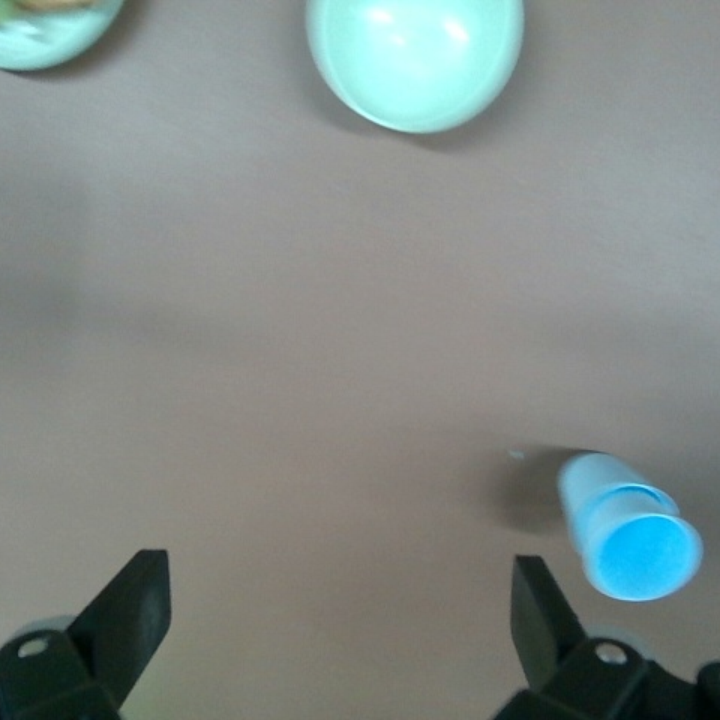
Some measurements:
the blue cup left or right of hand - Right
